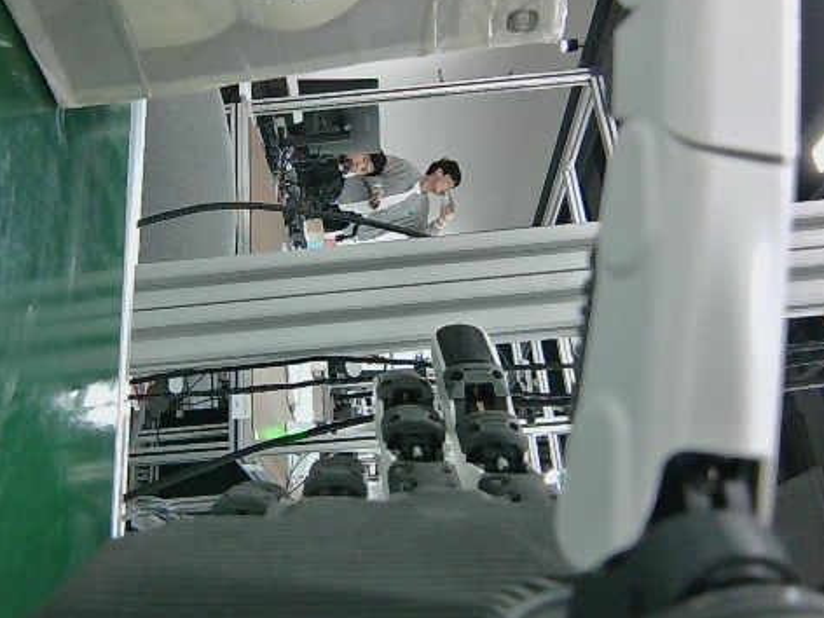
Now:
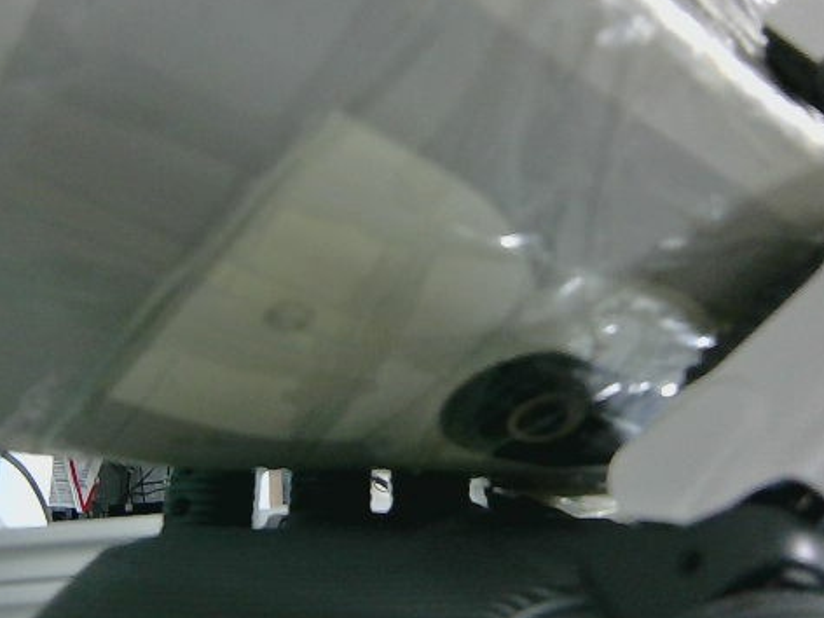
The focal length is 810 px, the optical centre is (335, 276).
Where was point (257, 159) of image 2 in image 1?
out of view
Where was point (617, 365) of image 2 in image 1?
out of view
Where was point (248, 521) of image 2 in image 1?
on the gripper
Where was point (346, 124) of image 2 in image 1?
out of view
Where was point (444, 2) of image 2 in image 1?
out of view
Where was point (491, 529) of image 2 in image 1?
on the gripper
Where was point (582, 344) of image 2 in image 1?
out of view
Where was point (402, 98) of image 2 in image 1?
out of view
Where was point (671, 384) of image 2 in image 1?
out of view
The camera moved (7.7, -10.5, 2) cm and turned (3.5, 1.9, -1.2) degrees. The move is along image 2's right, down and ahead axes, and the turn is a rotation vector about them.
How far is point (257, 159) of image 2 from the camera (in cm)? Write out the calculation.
Match in image 1: out of view, so can't triangulate
Estimated depth ~ 7.3 cm
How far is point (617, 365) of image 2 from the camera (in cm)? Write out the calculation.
Match in image 1: out of view, so can't triangulate
Estimated depth ~ 9.7 cm
